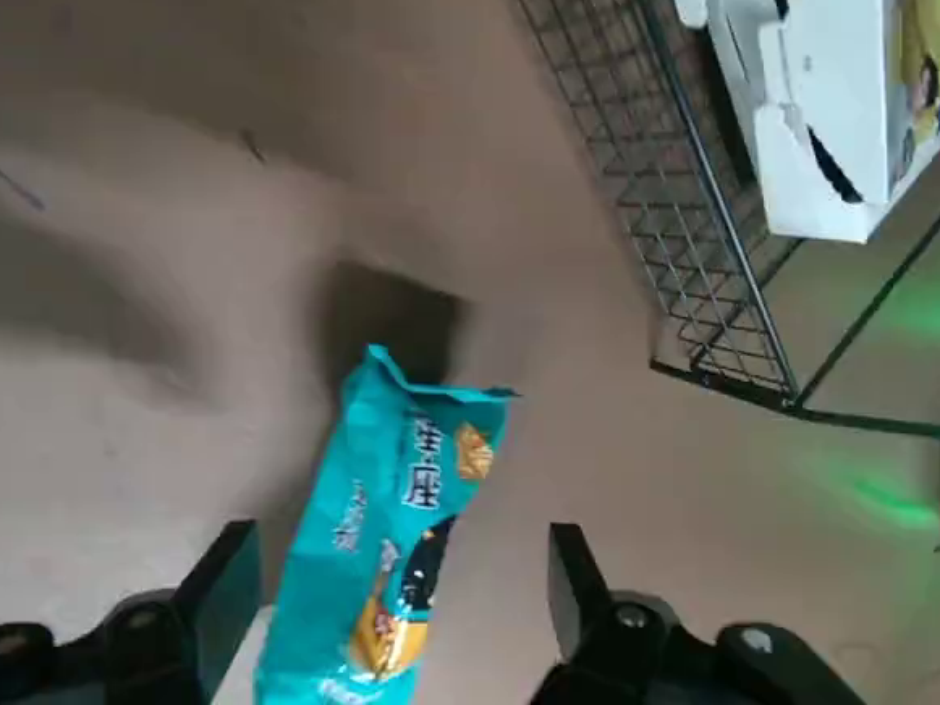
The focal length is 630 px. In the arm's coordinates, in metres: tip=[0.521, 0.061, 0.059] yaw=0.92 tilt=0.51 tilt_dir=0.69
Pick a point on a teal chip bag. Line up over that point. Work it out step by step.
Teal chip bag: pixel (413, 447)
Going straight down, the gripper lands at: (393, 522)
Gap right in the picture ≈ 0.007 m
Gap up in the picture ≈ 0.019 m
Picture right, in the arm's axes = (cos(yaw), sin(yaw)) = (cos(0.92), sin(0.92)) = (0.606, 0.796)
Picture up, in the arm's axes = (-sin(yaw), cos(yaw)) = (-0.796, 0.606)
Move = gap right × picture right + gap up × picture up = 0.007 × (0.606, 0.796) + 0.019 × (-0.796, 0.606) = (-0.011, 0.017) m
Goal = tip + move = (0.521, 0.061) + (-0.011, 0.017) = (0.510, 0.078) m
Length of the move = √((-0.011)² + 0.017²) = 0.02025 m
Lined up already (within 0.02 m)? 0.02025 ≥ 0.02, so no
